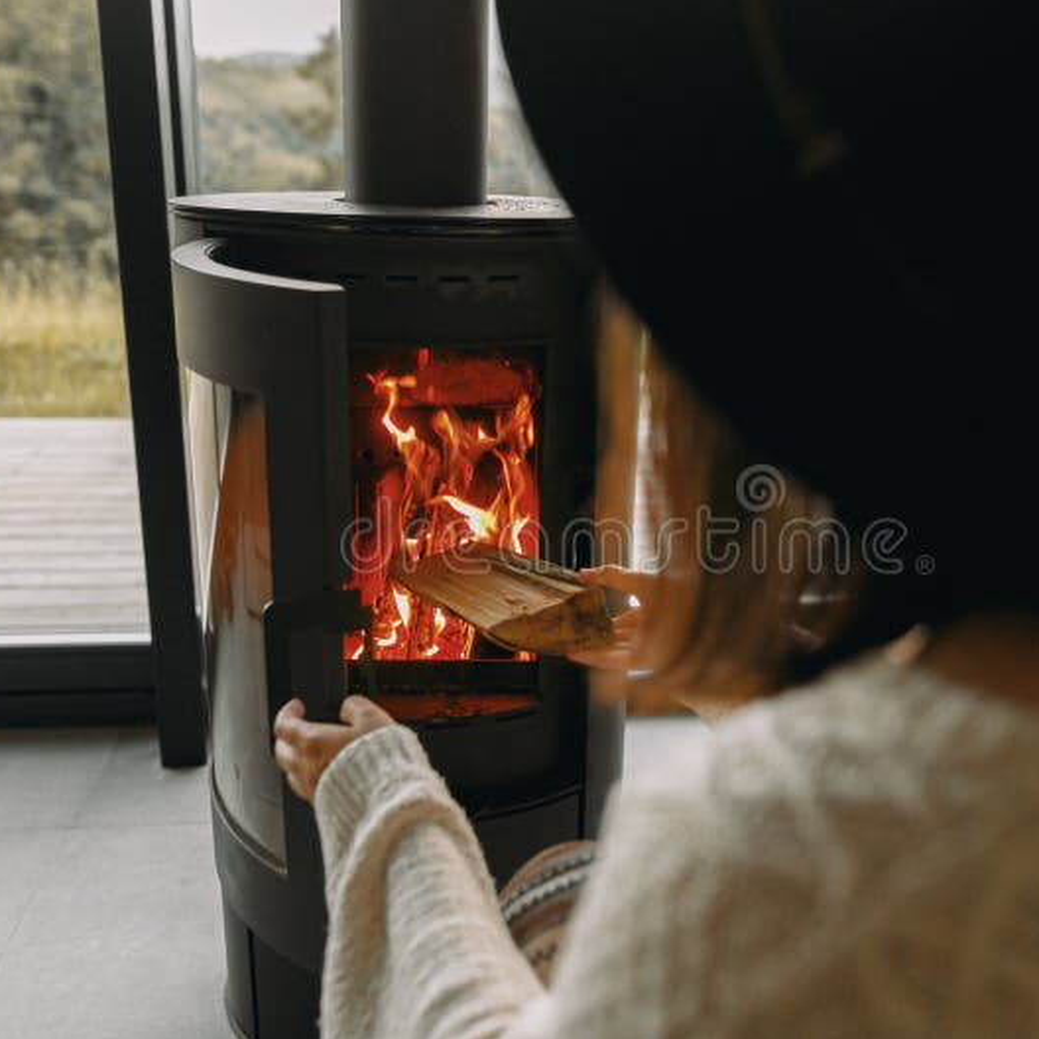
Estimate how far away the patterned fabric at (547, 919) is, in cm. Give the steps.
Opposite edges: (591, 840), (538, 977)
Real size: about 12.0 cm
Apparent size = sqrt((591 - 538)^2 + (977 - 840)^2) = 147 px
Focal length: about 1280 px
Depth = focal length * real size / apparent size = 1280 * 12.0 / 147 = 104.5 cm
